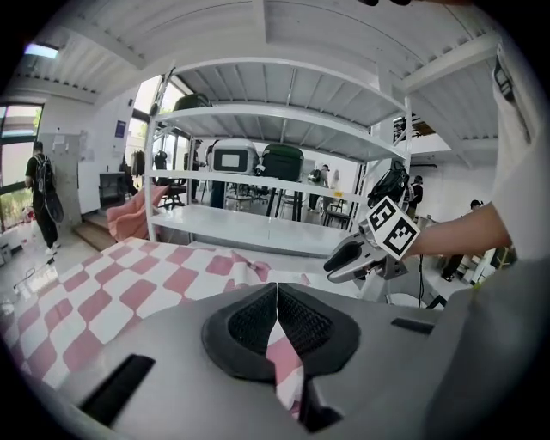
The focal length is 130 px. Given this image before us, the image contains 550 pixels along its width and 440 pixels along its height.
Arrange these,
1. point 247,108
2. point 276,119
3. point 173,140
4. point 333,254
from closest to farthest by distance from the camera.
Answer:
1. point 333,254
2. point 247,108
3. point 276,119
4. point 173,140

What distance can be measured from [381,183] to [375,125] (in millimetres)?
878

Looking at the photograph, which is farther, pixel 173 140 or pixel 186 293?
pixel 173 140

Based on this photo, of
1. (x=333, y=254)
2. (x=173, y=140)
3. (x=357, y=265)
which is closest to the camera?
(x=357, y=265)

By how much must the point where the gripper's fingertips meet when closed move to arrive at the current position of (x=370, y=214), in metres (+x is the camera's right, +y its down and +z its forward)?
(0.186, -0.062, 0.121)

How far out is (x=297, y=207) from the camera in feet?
6.098

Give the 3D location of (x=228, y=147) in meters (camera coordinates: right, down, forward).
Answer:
(-0.317, -0.473, 0.767)

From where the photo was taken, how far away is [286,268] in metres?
1.285

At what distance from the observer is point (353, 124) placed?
1133mm

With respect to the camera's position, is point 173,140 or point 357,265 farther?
point 173,140

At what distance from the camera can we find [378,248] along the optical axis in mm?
201

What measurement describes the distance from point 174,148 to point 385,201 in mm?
6427

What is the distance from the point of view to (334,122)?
2.135 ft

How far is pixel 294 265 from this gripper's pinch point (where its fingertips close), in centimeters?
133.4

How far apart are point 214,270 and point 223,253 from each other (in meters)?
0.076

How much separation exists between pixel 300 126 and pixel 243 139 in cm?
40.4

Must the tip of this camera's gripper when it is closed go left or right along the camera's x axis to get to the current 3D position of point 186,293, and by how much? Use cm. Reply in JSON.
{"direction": "left", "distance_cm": 20.5}

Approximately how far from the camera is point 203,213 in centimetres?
113.4

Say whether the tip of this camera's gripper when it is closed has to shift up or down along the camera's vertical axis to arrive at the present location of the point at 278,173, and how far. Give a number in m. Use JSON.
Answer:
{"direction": "up", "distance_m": 0.358}

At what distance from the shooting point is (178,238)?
1.461 m

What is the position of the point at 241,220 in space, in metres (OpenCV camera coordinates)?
(-0.315, 0.016, 1.144)

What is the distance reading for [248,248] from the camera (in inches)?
59.91

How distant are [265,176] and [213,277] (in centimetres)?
69.4

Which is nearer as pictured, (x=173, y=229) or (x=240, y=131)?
(x=240, y=131)

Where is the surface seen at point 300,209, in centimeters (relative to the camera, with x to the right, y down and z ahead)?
(39.4, -15.3, 207.6)

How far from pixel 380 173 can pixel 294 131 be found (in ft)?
3.209

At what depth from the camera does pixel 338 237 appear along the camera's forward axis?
1153 mm
